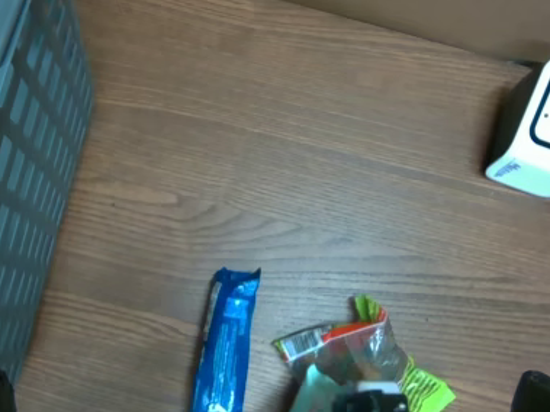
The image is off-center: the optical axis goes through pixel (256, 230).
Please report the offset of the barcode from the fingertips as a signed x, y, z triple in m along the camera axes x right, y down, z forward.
(0.048, 0.075, 0.361)
